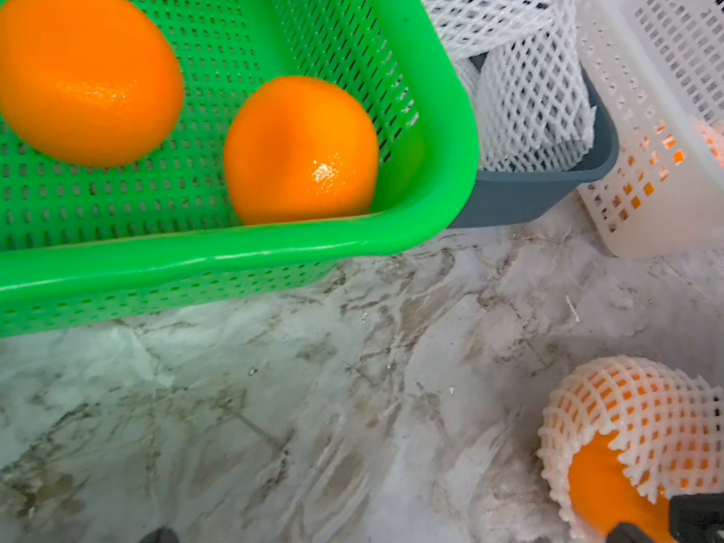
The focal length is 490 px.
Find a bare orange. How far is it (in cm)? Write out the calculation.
Pixel: (301, 137)
Edge pixels: (223, 154), (377, 141)
Apparent span = sqrt((377 - 223)**2 + (154 - 141)**2) = 155 px
True span ~ 6.9 cm
Distance = focal length * true span / apparent span = 490 * 6.9 / 155 = 21.8 cm
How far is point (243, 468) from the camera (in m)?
0.204
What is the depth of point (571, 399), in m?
0.232
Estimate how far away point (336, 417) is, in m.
0.227
